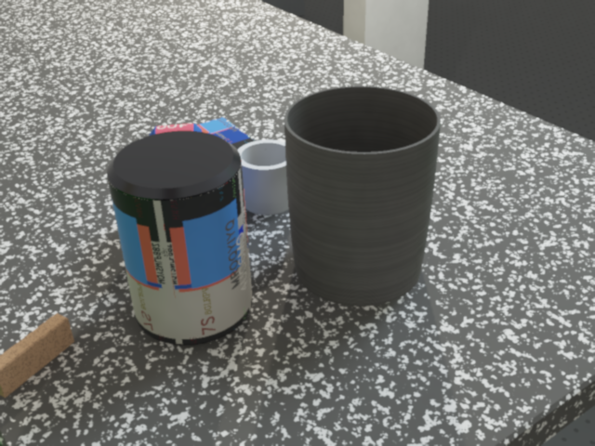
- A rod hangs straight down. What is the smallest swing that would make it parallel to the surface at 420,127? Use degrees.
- About 0°
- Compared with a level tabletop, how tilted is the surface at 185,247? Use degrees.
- About 90°
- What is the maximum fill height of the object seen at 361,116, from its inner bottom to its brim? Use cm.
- About 10.9 cm
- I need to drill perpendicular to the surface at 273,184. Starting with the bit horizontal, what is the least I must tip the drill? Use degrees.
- About 3°
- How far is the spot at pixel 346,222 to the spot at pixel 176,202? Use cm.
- About 10.3 cm
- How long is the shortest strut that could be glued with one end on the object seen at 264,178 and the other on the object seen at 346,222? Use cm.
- About 3.8 cm
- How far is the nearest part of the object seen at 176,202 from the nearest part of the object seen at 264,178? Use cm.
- About 7.5 cm
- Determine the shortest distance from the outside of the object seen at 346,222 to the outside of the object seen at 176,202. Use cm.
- About 3.1 cm
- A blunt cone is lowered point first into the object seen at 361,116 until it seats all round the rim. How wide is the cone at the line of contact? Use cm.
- About 8.9 cm
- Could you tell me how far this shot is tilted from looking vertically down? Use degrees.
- About 56°
